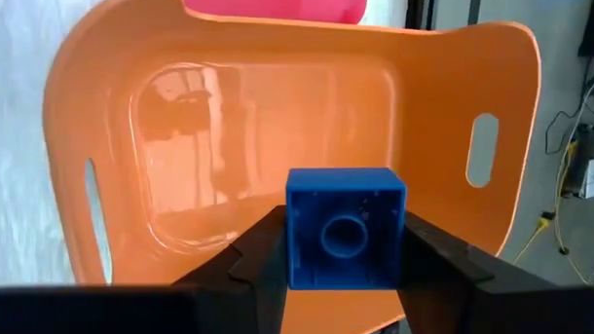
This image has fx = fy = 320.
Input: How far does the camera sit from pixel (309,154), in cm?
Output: 27.9 cm
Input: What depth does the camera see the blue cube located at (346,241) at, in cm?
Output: 8.9 cm
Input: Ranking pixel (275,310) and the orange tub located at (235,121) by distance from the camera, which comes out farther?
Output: The orange tub located at (235,121)
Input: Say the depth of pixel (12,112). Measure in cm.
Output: 18.5 cm
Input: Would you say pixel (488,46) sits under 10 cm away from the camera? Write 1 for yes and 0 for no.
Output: 0
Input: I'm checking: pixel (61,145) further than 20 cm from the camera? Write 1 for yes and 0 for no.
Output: 0
